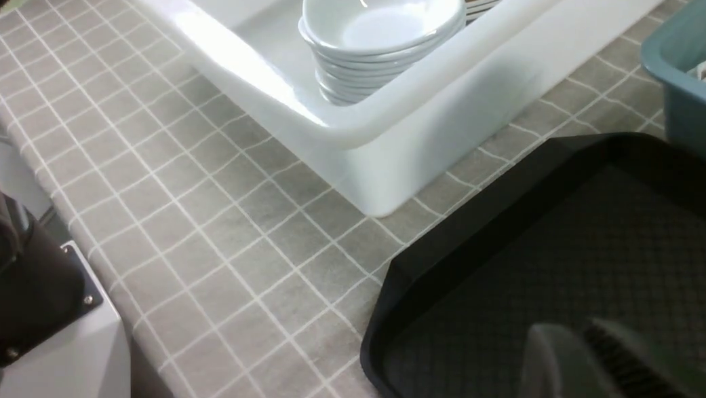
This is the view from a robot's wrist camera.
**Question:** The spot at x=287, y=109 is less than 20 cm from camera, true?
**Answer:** no

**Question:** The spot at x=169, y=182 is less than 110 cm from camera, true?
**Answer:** yes

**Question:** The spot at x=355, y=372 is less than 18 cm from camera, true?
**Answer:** no

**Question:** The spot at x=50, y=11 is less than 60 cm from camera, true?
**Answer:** no

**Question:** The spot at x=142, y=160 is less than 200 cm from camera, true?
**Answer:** yes

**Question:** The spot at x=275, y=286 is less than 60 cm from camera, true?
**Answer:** yes

